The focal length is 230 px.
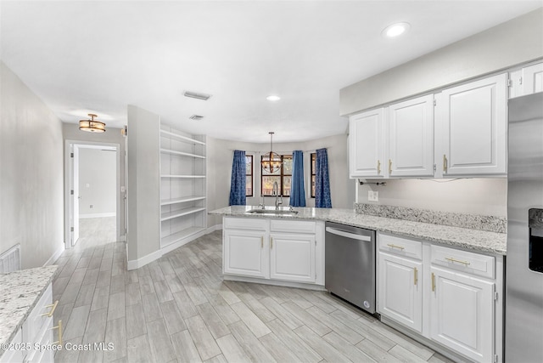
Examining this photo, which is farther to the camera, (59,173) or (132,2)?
(59,173)

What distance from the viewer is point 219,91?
2943 mm

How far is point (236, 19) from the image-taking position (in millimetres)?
1618

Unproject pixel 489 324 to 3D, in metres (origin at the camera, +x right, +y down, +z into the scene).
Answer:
(1.45, 0.95, 1.54)

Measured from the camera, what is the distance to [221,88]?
286 cm

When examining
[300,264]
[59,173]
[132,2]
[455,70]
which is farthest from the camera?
[59,173]

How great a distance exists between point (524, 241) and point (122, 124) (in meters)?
5.71

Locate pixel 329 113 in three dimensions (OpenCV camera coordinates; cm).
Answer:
(99, -116, 395)

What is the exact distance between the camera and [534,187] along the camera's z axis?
1.21 m

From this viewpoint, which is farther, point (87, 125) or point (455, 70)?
point (87, 125)

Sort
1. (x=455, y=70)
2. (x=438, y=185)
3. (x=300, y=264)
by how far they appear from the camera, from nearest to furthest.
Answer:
(x=455, y=70), (x=438, y=185), (x=300, y=264)

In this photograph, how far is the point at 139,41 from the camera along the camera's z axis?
187 centimetres

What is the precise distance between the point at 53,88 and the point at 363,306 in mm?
4342

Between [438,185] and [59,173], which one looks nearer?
[438,185]

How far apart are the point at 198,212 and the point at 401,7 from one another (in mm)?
5401

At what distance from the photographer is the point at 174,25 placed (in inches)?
66.1

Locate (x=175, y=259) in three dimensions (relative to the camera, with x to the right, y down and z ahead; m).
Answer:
(-1.66, 1.34, 3.98)

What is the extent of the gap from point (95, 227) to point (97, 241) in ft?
6.26

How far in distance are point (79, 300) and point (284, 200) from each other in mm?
5191

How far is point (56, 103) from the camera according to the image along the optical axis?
335cm

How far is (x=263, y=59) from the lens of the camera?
2.16m

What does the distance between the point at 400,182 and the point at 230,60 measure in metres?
2.24

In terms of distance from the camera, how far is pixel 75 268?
359cm
